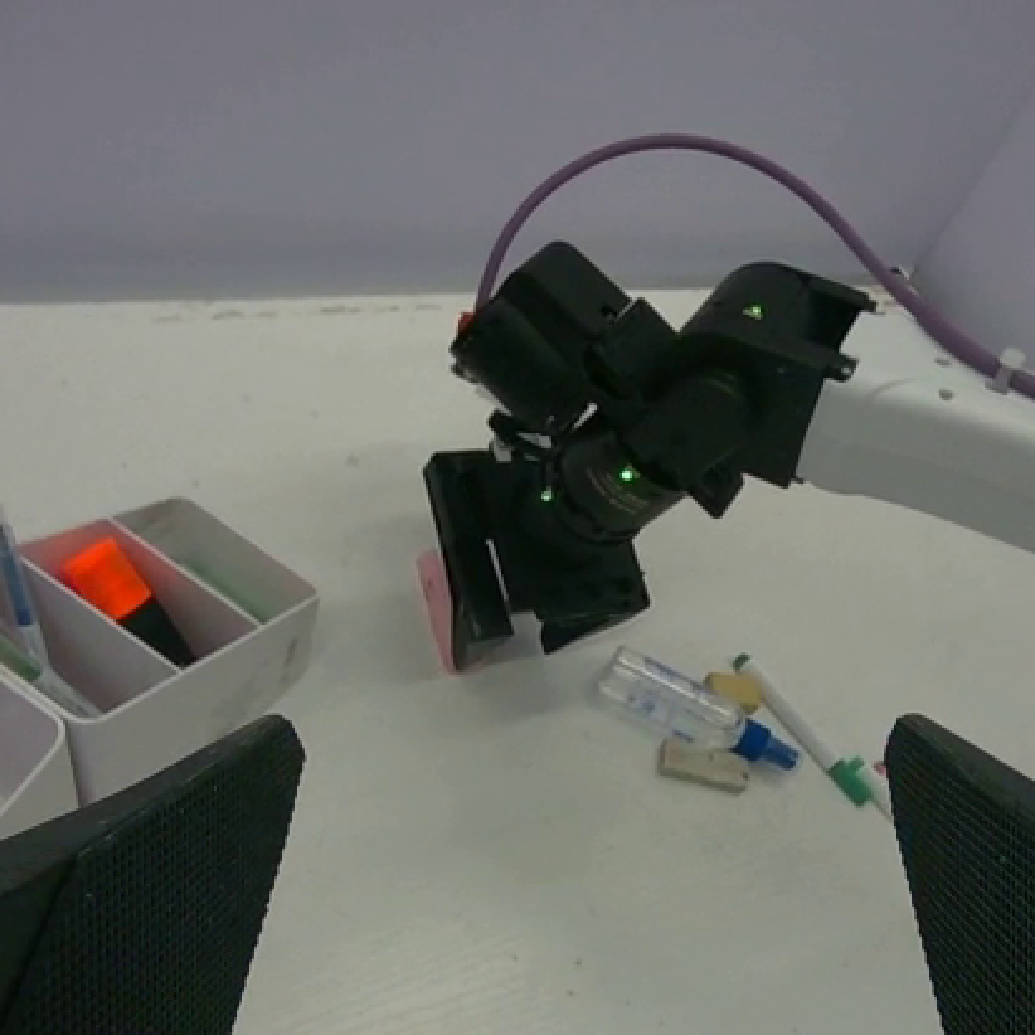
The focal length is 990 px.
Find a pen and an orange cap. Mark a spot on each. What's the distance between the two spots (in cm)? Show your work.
Pen: at (1, 540), depth: about 39.8 cm
Orange cap: at (101, 577), depth: about 43.7 cm
Gap across the image: about 2.5 cm
Depth gap = 43.7 - 39.8 = 3.9 cm
Total distance = sqrt(gap across the image^2 + depth gap^2) = sqrt(2.5^2 + 3.9^2) = 4.6 cm
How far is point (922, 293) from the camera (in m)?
1.067
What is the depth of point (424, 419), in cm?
68.5
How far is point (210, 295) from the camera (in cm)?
71.0
